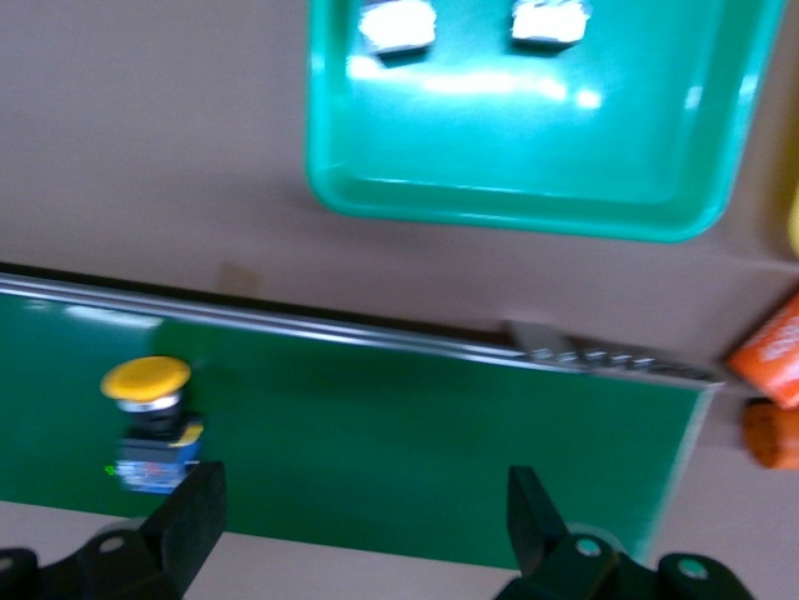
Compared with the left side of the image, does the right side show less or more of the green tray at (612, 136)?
More
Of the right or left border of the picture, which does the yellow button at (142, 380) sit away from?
Right
